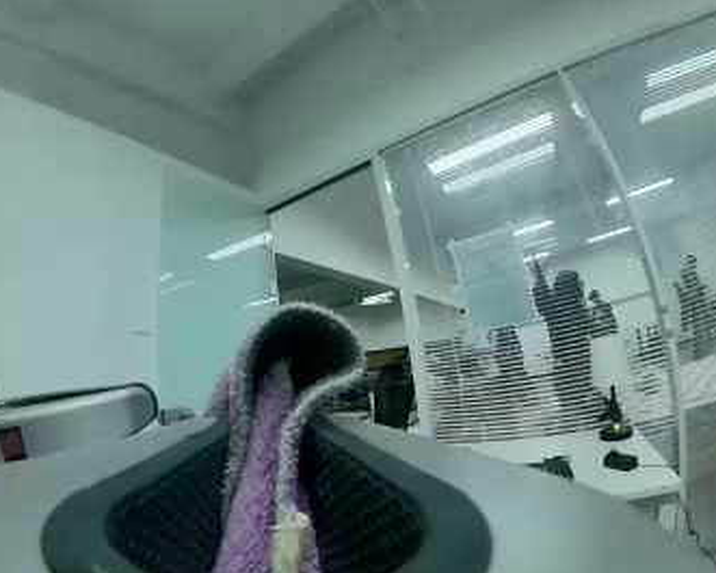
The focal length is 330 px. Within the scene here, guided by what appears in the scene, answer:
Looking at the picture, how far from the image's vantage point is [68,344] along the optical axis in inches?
39.25

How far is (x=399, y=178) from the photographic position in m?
1.800

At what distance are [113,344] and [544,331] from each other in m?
1.875

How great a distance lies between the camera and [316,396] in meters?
0.096

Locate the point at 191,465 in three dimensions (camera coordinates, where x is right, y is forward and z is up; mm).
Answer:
(-39, 69, -46)

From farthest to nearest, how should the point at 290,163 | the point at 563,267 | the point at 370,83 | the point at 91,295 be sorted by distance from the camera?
the point at 290,163, the point at 370,83, the point at 563,267, the point at 91,295

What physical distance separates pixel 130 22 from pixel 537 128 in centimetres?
255.5

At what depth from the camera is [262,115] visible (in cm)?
237.9

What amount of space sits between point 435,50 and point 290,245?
179.4 cm

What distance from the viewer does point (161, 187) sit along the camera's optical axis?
5.023 ft

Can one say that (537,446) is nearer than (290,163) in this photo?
Yes

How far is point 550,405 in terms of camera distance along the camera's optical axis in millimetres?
1342

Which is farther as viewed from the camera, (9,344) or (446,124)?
(446,124)

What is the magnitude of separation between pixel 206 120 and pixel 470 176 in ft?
6.180

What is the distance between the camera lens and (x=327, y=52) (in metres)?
2.116

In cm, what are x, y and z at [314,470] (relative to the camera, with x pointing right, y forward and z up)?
(-1.1, 9.2, -5.5)

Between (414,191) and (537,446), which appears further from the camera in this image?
(414,191)

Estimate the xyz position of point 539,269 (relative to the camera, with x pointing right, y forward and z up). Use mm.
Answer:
(803, 1427, 64)

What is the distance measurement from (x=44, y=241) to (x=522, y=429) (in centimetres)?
222.0

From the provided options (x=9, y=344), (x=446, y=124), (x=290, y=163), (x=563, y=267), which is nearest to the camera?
(x=9, y=344)

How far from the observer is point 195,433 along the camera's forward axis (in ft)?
0.259

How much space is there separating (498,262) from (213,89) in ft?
7.765

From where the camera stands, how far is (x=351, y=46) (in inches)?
79.30
